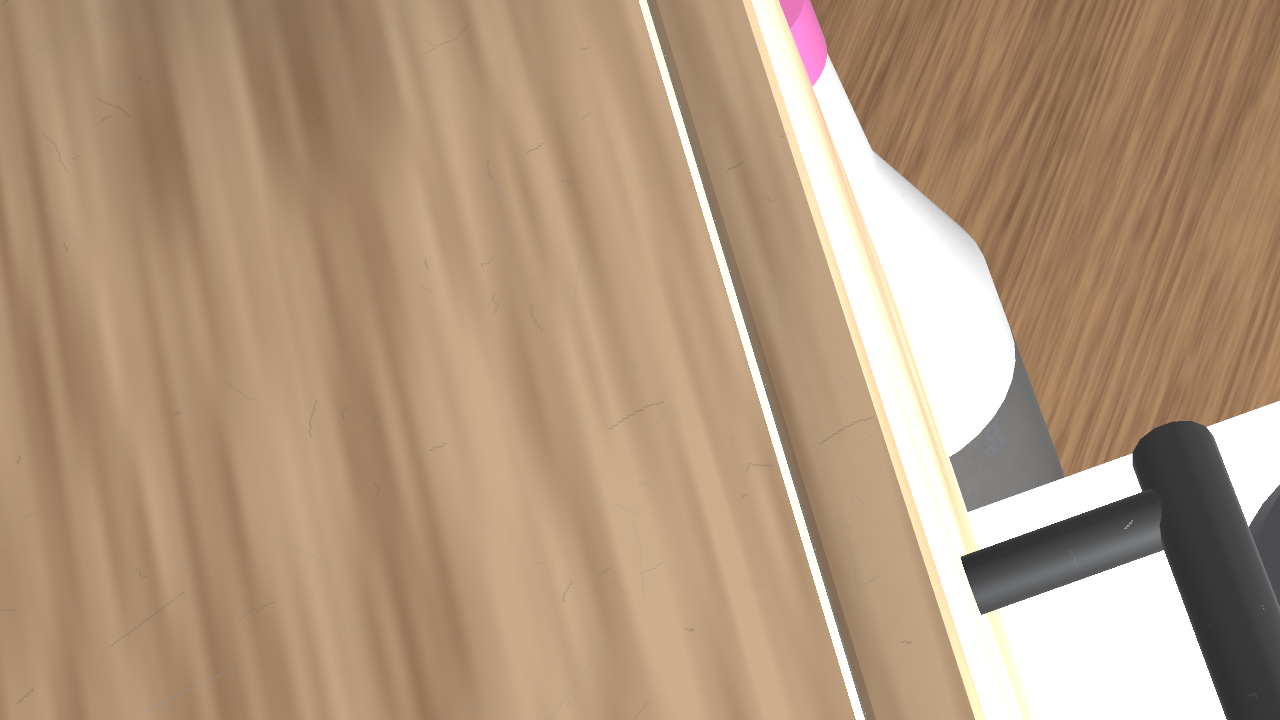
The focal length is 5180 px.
### Please tell me whether the point at (1151, 710) or the point at (1034, 360) is farther from the camera.
The point at (1034, 360)

### The point at (1011, 341) or the point at (1140, 157), which one's closer?
The point at (1011, 341)

### From the camera's point of view, is the point at (1015, 313) more than 2.5 ft away? (Y/N)
Y

### I want to know how far the point at (996, 254) is from the camera. In feet, please.
Roughly 4.2 ft

### What is the distance between the point at (1011, 341) and the point at (1034, 360), measured point to point in feet?
Roughly 0.5 ft

### How far does the point at (1051, 455) lie from the point of view of this shot in feet?
Roughly 3.7 ft

### Please estimate how far the point at (1140, 157) lies from the point at (1051, 455). In feet, please.
Roughly 0.6 ft

